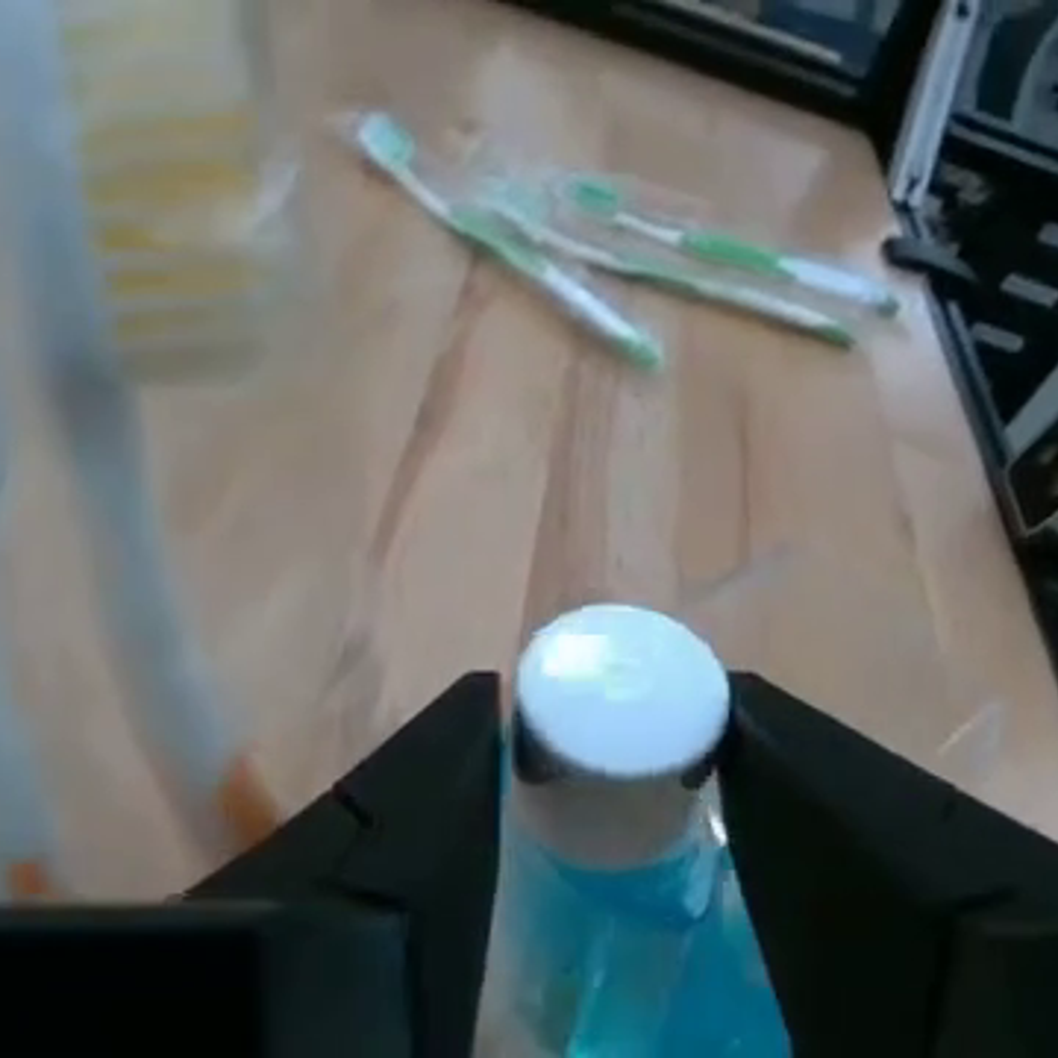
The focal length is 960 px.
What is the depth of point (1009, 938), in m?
0.054
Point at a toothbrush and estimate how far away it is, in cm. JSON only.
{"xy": [592, 192], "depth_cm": 47.5}
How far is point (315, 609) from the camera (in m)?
0.255
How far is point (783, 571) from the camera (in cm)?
32.1
